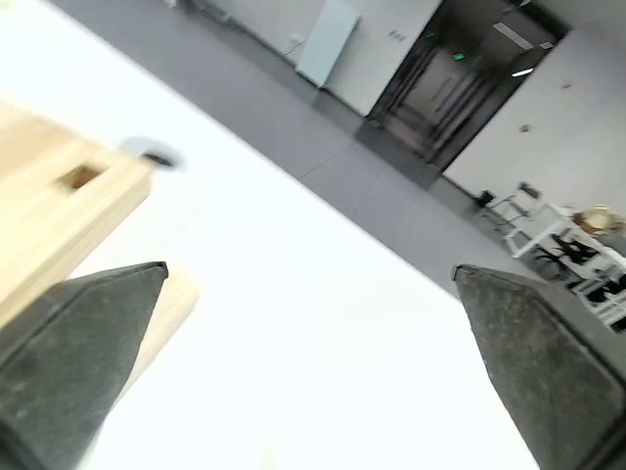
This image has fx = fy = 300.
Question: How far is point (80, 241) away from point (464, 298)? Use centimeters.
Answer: I get 19.1 centimeters.

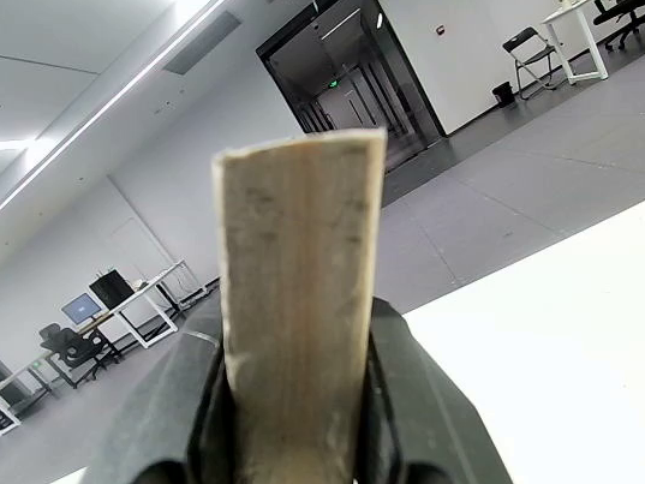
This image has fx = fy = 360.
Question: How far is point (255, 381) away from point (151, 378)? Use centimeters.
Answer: I get 1.8 centimeters.

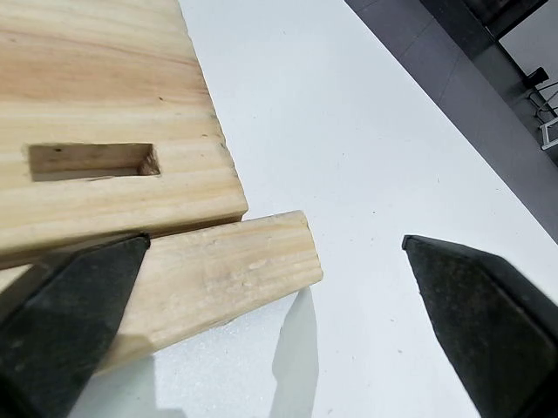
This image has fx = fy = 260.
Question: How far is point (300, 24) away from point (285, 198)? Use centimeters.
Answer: I get 16.4 centimeters.

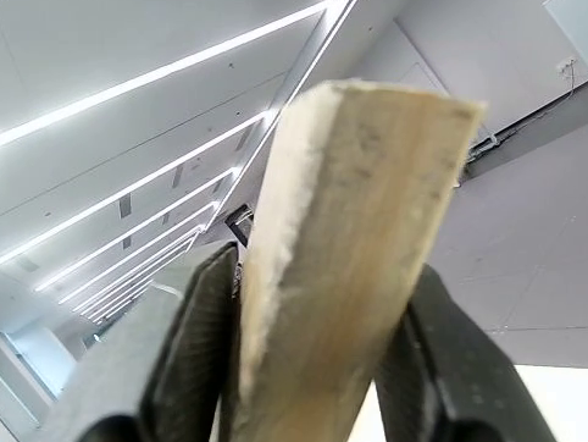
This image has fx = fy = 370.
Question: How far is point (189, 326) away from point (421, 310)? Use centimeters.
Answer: I get 4.0 centimeters.

